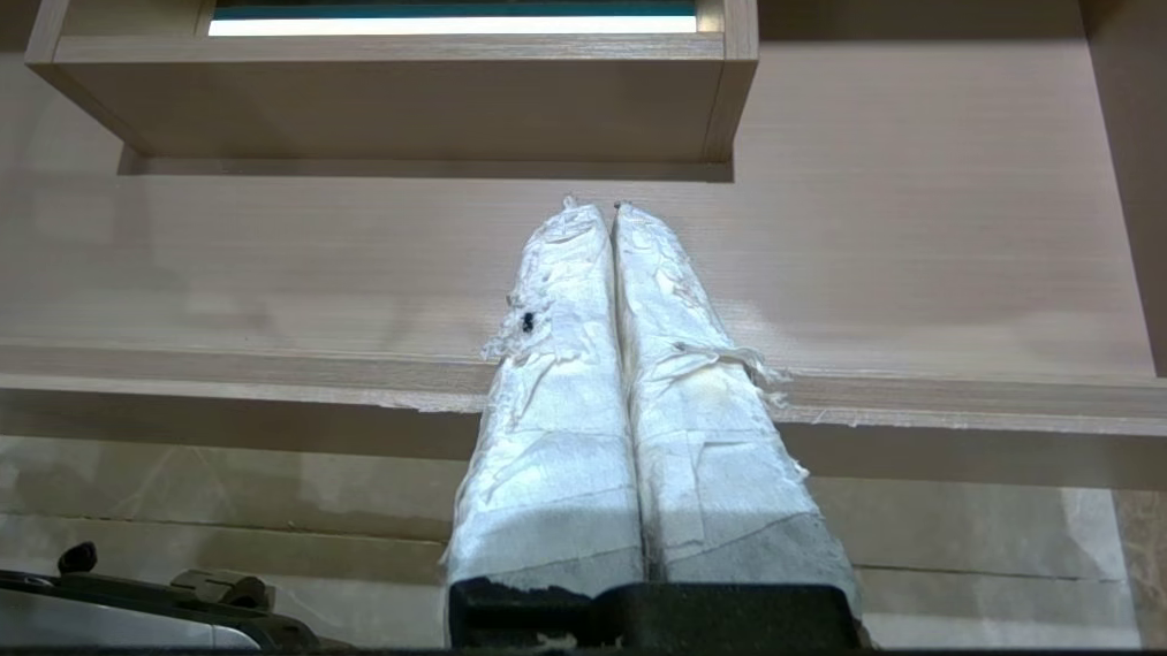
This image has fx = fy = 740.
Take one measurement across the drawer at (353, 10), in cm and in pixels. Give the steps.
True size: about 40.0 cm
Endpoints: (40, 10), (753, 10)
Size in the image = 753 - 40 = 713 px
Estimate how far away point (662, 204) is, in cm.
47.1
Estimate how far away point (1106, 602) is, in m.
0.58
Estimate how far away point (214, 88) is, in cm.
42.7
